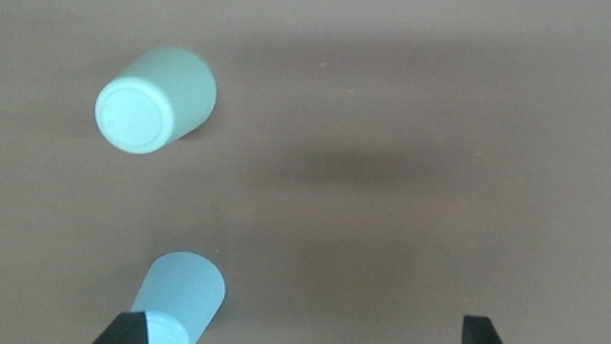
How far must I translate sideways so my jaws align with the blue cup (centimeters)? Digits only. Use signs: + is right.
-12.4
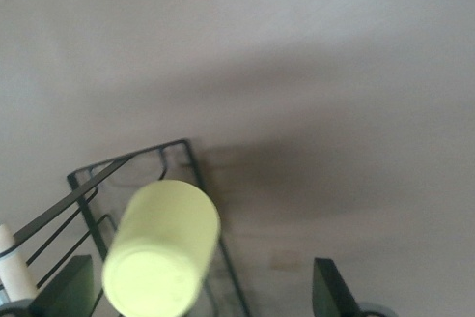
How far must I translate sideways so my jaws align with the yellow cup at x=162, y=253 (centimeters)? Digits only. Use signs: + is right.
-2.6
